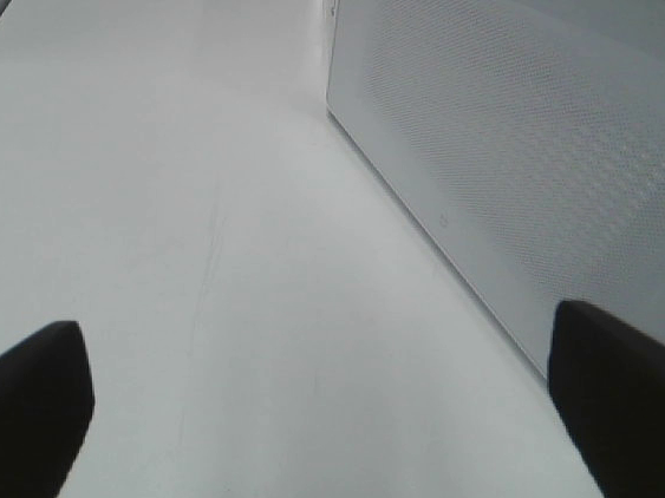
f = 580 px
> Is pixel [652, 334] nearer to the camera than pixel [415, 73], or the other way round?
pixel [652, 334]
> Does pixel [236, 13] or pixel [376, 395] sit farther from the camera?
pixel [236, 13]
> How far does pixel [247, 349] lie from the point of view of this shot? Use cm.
around 39.5 centimetres
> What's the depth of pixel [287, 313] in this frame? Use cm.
around 41.5 centimetres
